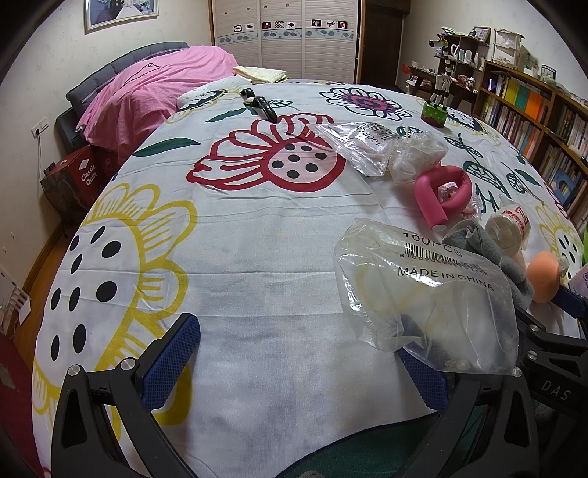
Operator: From the camera's viewpoint, is the point at (369,238) closer in than the point at (207,269)?
A: Yes
B: No
Robot: A
Operator: Which of the point at (167,178) and the point at (183,212) is at the front, depth-wise?
A: the point at (183,212)
B: the point at (167,178)
Robot: A
Operator: How far is the point at (332,198) from the point at (183,212)?
A: 11.3cm
B: 18.7cm
Robot: A
Operator: Please verify whether the lens is less than 40cm from the point at (332,198).
A: No
B: Yes
Robot: B
